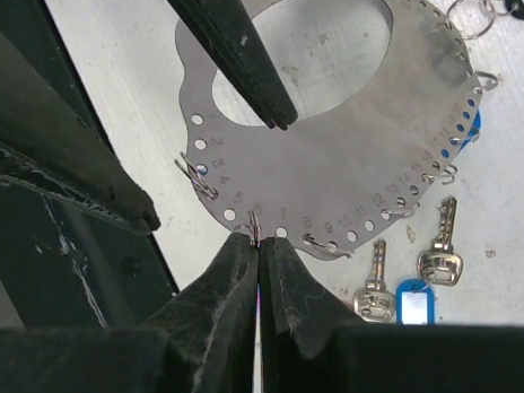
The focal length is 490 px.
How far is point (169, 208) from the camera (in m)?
0.32
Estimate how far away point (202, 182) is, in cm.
16.5
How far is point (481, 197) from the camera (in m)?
0.27
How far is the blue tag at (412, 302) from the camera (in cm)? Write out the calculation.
Real size ≈ 2.1 cm
Opposite edges: (396, 302), (434, 302)
Apparent size = 434 − 396 = 38 px
Depth = focal length × real size / apparent size = 490 × 2.1 / 38 = 27.1 cm
